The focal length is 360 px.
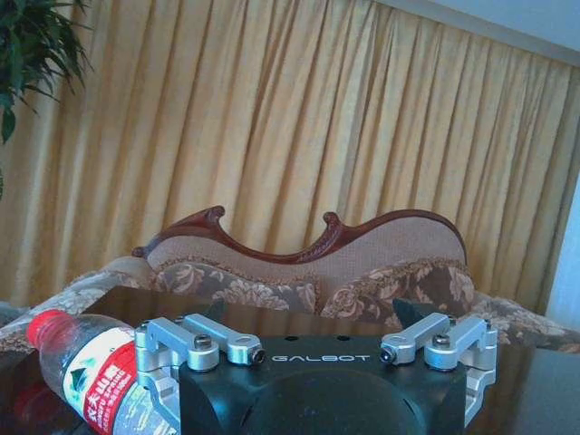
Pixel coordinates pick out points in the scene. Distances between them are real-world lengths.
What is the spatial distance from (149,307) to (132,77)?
1.986m

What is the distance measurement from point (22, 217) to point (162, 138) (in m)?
0.909

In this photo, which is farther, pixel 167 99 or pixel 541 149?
pixel 541 149

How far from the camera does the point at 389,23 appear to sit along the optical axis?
2343mm

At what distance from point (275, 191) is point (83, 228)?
1.164 meters

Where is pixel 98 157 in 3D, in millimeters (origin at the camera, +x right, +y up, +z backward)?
(-1129, 379, -2079)

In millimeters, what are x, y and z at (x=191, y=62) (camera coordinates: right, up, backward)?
(-595, 957, -2125)

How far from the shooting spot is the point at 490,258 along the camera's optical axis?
2.539 m

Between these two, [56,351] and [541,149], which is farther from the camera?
[541,149]

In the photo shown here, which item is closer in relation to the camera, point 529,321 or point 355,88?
point 529,321

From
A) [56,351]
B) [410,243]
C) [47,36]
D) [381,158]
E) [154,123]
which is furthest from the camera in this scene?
[381,158]

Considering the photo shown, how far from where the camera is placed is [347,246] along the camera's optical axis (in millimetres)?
1824

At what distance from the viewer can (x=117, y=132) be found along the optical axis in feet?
6.847

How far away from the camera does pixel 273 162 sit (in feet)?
7.437

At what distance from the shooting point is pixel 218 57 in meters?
2.158

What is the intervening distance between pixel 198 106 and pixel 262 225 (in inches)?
32.50

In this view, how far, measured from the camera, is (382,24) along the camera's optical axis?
2.335 metres

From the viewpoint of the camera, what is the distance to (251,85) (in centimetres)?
218.0

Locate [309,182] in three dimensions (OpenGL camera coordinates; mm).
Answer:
(118, 251, -2290)

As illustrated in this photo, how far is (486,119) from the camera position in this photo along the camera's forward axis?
2.520 m

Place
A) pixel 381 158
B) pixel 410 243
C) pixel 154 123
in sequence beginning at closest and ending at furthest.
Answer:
1. pixel 410 243
2. pixel 154 123
3. pixel 381 158

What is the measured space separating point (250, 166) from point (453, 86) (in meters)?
1.517

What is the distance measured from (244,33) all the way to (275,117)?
53.0cm
